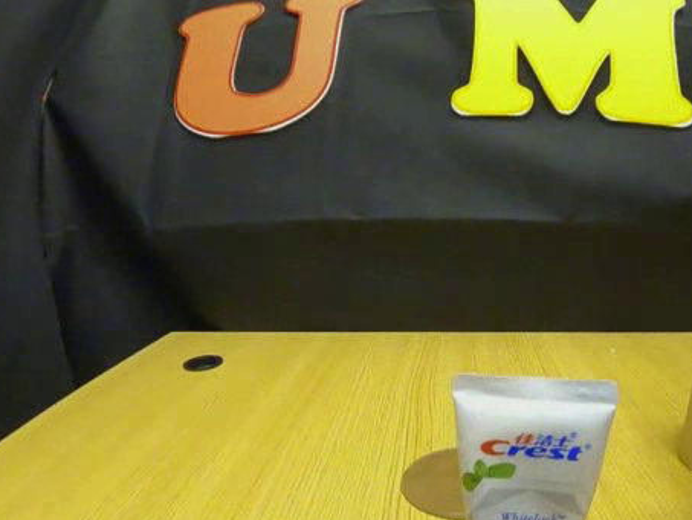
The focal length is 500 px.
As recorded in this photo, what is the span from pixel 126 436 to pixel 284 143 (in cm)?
46.3

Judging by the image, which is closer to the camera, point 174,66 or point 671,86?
point 671,86

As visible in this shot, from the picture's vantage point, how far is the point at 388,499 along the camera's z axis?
0.289m

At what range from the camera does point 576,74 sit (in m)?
0.575

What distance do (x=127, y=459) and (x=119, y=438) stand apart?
0.049 meters

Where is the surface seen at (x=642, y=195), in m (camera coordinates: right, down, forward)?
(0.384, -0.117, 0.565)

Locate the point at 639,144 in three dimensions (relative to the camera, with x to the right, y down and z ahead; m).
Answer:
(0.376, -0.198, 0.561)

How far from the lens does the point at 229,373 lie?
56.1 centimetres

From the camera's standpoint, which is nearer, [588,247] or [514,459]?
[514,459]

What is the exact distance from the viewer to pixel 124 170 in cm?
71.4

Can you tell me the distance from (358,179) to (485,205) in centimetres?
17.2

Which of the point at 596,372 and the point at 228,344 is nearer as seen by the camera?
the point at 596,372

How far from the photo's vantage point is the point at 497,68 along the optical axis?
60.5 centimetres

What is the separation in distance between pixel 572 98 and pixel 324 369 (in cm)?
51.1

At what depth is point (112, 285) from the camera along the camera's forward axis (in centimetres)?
74.5

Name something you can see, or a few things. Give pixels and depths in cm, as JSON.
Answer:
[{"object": "toothpaste", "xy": [529, 496], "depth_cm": 10.9}, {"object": "round brown coaster", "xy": [434, 484], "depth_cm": 30.1}, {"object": "wooden desktop", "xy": [159, 510], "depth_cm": 28.7}]

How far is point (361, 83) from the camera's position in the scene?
0.649 metres

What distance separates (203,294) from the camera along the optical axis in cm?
73.2
